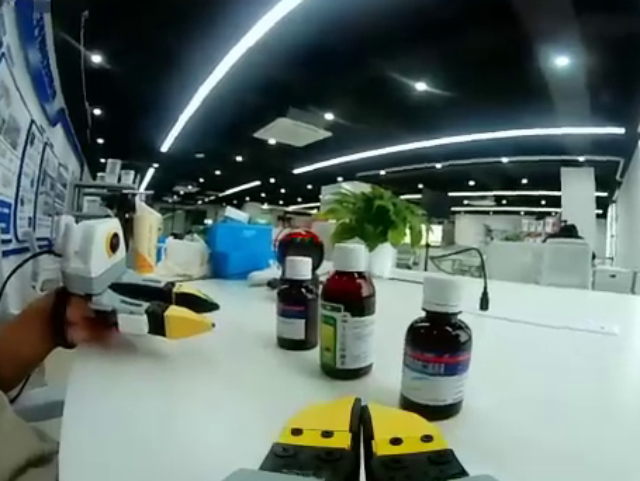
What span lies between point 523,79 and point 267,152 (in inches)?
170.15

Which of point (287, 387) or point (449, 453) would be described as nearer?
point (449, 453)

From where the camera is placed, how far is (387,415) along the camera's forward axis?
8.5 cm

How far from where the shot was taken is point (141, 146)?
4.981m

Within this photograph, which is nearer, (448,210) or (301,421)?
(301,421)

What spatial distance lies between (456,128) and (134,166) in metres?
6.219

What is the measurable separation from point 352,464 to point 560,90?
3.842 m

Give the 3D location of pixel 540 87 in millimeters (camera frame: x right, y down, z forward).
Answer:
(2362, -1800, 2307)

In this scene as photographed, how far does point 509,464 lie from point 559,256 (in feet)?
3.514

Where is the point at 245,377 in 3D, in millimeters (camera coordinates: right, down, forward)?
(-72, 122, 244)

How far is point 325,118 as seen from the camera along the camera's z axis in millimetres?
4066

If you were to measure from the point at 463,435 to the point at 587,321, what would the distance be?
1.347ft

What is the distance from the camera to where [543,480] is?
0.266 feet

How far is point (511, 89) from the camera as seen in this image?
100.11 inches

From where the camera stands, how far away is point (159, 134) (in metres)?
4.546

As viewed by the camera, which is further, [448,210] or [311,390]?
[448,210]

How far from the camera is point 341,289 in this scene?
24.3 centimetres

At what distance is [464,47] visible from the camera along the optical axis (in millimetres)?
2170

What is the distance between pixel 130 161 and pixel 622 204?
9.653 m

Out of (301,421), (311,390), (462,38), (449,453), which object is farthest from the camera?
(462,38)

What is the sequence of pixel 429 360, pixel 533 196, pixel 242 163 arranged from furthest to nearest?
pixel 242 163 → pixel 533 196 → pixel 429 360

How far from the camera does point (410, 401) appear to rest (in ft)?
0.576

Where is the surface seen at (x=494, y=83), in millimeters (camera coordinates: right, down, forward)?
(1856, -1821, 2561)
